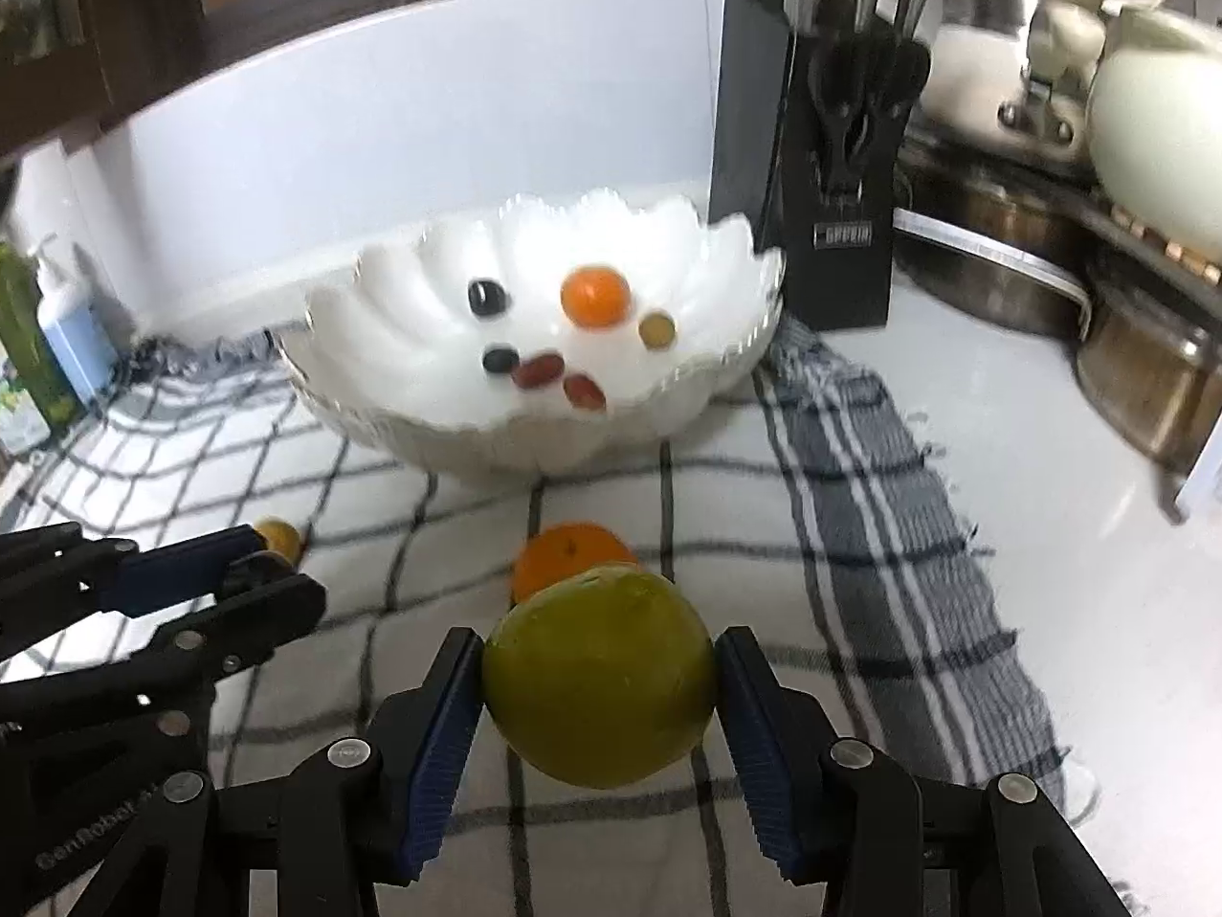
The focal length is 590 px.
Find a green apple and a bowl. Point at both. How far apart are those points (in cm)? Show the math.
Green apple: at (601, 680), depth: about 10.1 cm
Bowl: at (687, 397), depth: about 24.0 cm
Difference across the image: about 7.8 cm
Depth difference = 24.0 - 10.1 = 13.9 cm
Straight-line distance = sqrt(difference across the image^2 + depth difference^2) = sqrt(7.8^2 + 13.9^2) = 15.9 cm
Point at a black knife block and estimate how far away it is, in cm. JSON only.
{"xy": [840, 206], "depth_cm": 31.3}
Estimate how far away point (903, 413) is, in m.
0.299
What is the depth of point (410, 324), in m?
0.387
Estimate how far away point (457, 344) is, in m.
0.387
